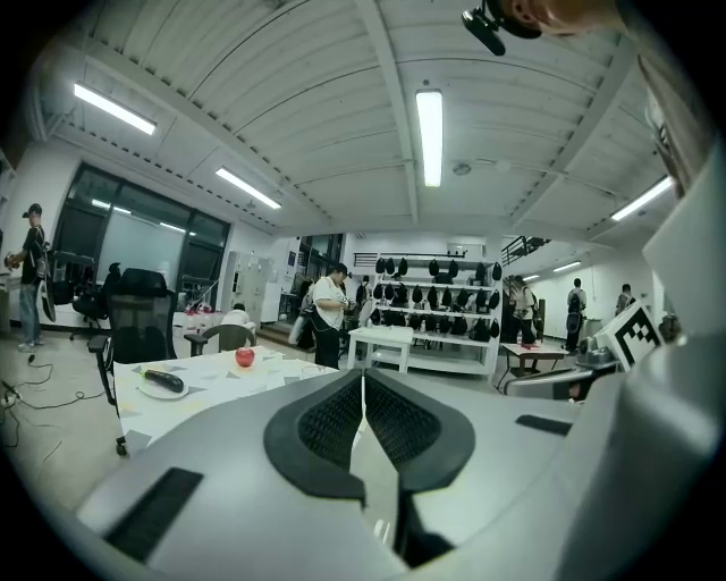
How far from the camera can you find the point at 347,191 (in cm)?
275.1

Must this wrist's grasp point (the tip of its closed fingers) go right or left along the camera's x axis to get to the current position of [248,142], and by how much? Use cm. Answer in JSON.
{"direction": "left", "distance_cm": 146.3}

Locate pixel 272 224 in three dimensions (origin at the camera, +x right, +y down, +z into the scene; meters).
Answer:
(-2.423, -1.726, 4.238)

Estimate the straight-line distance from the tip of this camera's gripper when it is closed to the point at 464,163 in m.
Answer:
2.126

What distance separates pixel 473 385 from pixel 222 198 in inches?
227.58

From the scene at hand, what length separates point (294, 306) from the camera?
5.454 m

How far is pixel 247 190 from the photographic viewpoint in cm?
210.7

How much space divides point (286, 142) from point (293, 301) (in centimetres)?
456.2

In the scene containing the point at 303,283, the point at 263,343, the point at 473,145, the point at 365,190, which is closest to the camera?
the point at 473,145

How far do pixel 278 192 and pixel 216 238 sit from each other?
194.4cm

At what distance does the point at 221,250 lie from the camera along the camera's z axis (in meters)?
3.330

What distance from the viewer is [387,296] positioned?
2702 mm

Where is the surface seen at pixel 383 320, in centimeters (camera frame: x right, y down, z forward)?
(36.6, 54.4, 271.7)

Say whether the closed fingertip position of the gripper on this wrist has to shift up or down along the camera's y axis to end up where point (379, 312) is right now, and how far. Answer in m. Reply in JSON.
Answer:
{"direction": "down", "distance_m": 0.366}

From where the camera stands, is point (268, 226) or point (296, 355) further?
point (268, 226)

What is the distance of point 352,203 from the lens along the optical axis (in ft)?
10.323

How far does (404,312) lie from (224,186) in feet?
13.200

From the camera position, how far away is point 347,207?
3.274 m

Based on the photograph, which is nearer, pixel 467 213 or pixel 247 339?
pixel 247 339

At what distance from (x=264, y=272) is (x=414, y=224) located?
3.624 meters

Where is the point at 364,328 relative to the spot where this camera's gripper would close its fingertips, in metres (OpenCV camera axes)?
(0.032, 0.433, 1.851)

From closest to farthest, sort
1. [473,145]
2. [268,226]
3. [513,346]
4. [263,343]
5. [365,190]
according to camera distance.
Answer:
1. [473,145]
2. [513,346]
3. [365,190]
4. [263,343]
5. [268,226]

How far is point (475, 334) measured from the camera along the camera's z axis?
7.514ft

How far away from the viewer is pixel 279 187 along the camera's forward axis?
2384 millimetres

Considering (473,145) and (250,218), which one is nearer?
(473,145)

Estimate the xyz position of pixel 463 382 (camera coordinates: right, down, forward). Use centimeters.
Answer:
(156.1, 147.3, 219.1)

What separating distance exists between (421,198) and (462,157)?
1083mm
